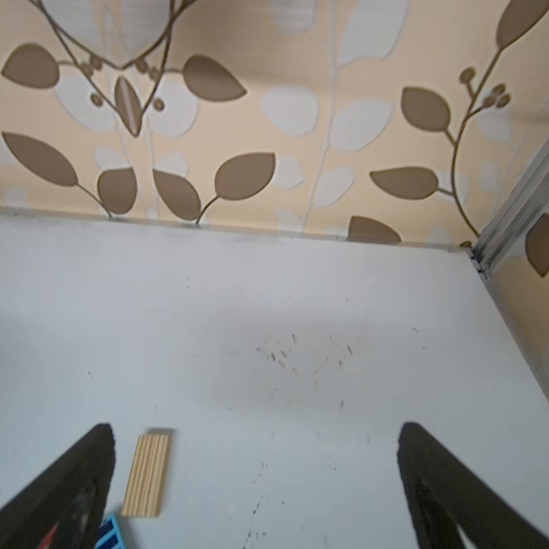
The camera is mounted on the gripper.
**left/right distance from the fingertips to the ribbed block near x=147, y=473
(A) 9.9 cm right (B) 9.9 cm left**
B

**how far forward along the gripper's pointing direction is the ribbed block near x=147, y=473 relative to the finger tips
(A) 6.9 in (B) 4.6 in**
B

